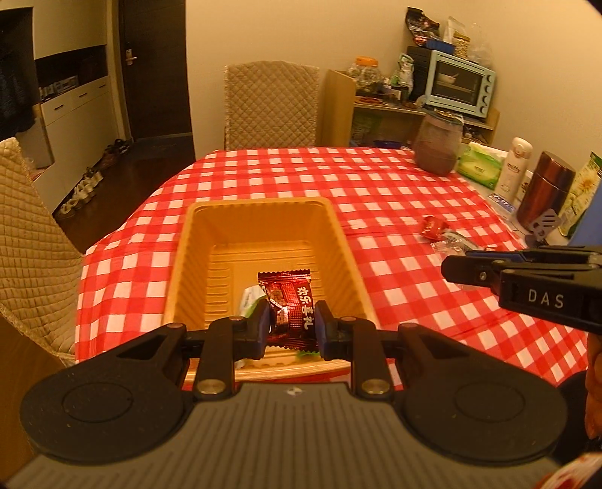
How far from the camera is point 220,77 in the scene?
124.7 centimetres

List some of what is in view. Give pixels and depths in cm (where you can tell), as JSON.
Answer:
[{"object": "red-and-white checked counter", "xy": [376, 196], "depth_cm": 57.1}, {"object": "green-and-white packet", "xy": [250, 298]}, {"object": "yellow tray", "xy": [196, 233], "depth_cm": 37.7}, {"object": "dark red candy wrapper", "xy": [287, 301], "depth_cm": 15.4}]

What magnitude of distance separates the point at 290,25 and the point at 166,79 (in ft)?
6.529

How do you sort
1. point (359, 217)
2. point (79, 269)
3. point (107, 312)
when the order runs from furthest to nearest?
point (79, 269)
point (359, 217)
point (107, 312)

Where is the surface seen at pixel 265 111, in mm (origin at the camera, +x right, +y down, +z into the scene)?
(-126, -572, 1187)

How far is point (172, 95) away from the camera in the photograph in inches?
101.23

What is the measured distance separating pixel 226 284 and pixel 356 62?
1311 millimetres

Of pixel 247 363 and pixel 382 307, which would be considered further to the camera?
pixel 382 307

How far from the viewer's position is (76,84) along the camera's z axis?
1.725m

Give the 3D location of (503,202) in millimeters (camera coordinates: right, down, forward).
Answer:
(525, -86, 551)

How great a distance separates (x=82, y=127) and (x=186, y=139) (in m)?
1.194

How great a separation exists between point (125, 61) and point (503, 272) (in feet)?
11.328

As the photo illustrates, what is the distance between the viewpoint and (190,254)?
34.1 centimetres

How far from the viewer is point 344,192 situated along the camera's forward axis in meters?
0.575

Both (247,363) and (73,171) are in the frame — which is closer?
(247,363)

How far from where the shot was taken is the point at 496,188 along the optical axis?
24.32 inches

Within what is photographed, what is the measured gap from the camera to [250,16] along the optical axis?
106.1 centimetres

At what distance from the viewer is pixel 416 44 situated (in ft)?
3.901
